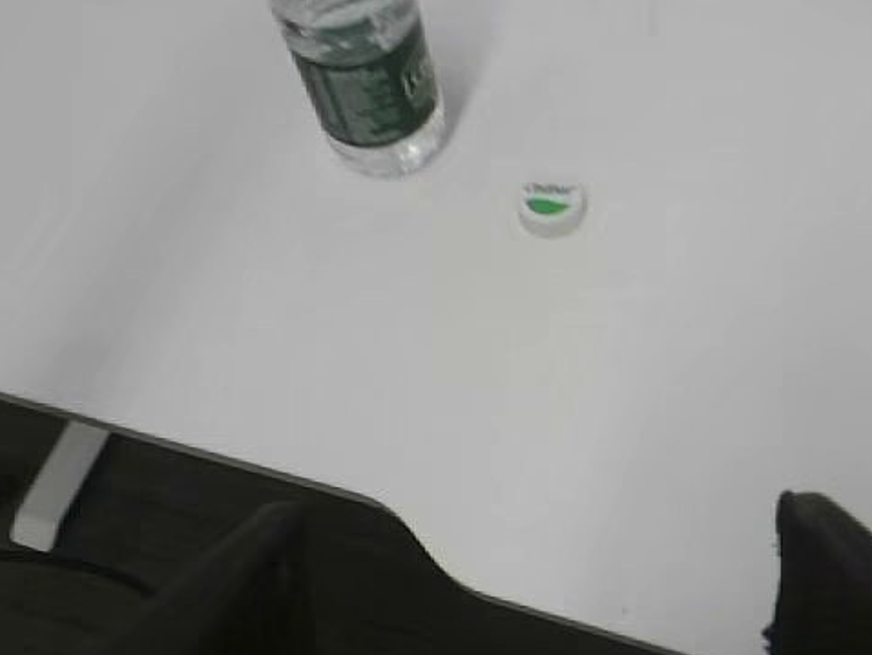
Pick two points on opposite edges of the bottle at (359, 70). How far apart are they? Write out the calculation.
Real size: about 5.4 cm
Opposite edges: (305, 84), (427, 53)
Size in the image = sqrt((427 - 305)^2 + (84 - 53)^2) = 126 px
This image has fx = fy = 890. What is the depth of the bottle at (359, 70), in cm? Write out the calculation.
Distance = focal length * real size / size in the image = 890 * 5.4 / 126 = 38.1 cm
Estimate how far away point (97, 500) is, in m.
1.25
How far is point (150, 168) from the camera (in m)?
0.45
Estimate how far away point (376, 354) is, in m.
0.40
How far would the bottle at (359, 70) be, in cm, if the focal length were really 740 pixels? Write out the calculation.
Distance = focal length * real size / size in the image = 740 * 5.4 / 126 = 31.7 cm
